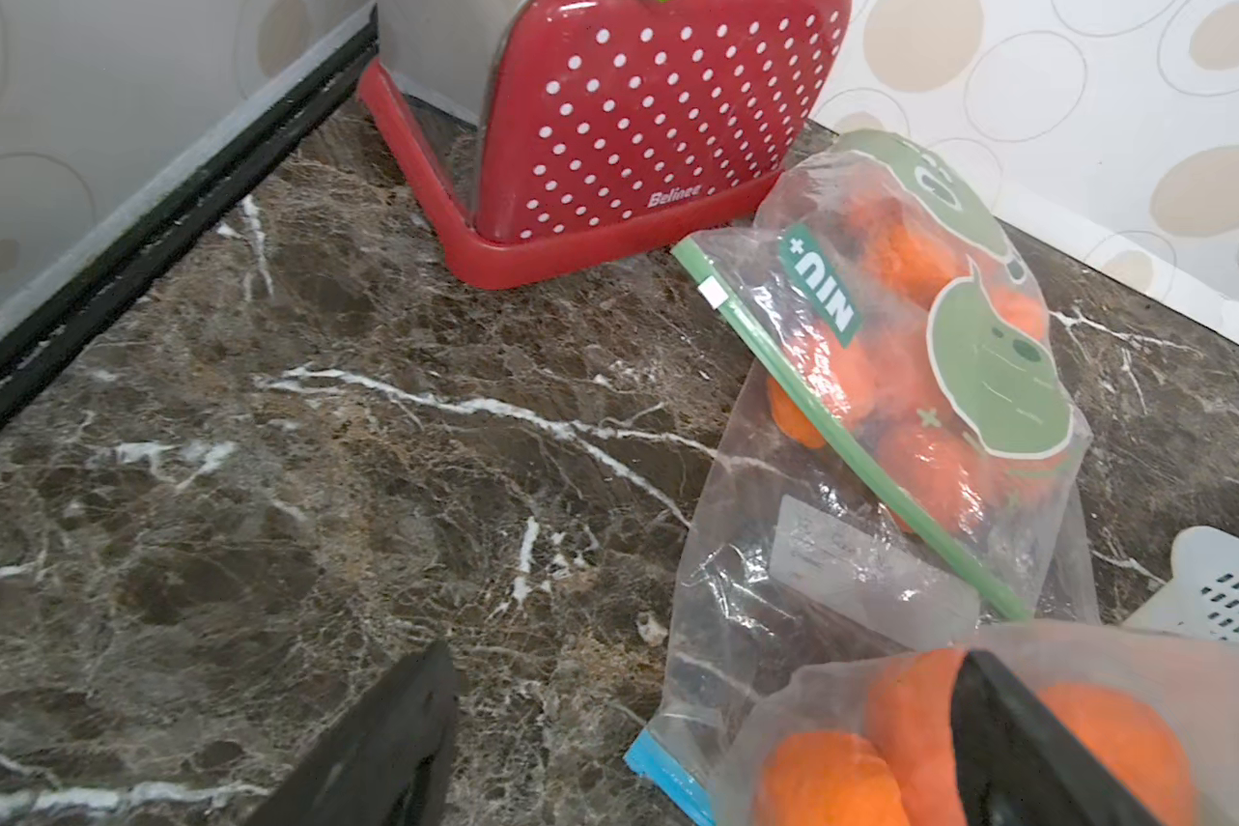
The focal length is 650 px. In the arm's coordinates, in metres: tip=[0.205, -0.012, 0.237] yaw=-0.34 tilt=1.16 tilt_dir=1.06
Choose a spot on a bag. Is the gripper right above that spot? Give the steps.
Bag: at (889, 482)
Going straight down, the gripper lands at: (493, 797)
Offset right in the picture ≈ 0.175 m
Offset up in the picture ≈ 0.129 m
Picture right, in the arm's axes = (cos(yaw), sin(yaw)) = (cos(-0.34), sin(-0.34)) = (0.943, -0.333)
Picture up, in the arm's axes = (-sin(yaw), cos(yaw)) = (0.333, 0.943)
Move = offset right × picture right + offset up × picture up = 0.175 × (0.943, -0.333) + 0.129 × (0.333, 0.943) = (0.208, 0.063) m
Goal = tip + move = (0.205, -0.012) + (0.208, 0.063) = (0.413, 0.051) m
Distance to move = √(0.208² + 0.063²) = 0.217 m
Lined up (within 0.02 m)? 0.217 ≥ 0.02, so no
